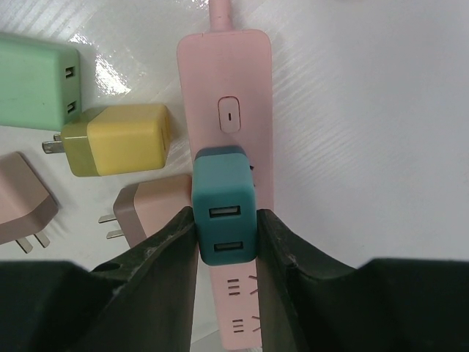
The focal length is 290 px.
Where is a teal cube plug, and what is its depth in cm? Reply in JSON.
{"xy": [223, 198], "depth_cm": 11.3}
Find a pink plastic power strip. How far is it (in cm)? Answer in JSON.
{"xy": [227, 81], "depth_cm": 13.2}
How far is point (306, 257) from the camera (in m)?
0.078
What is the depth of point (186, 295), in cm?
10.4
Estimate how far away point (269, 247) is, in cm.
9.5
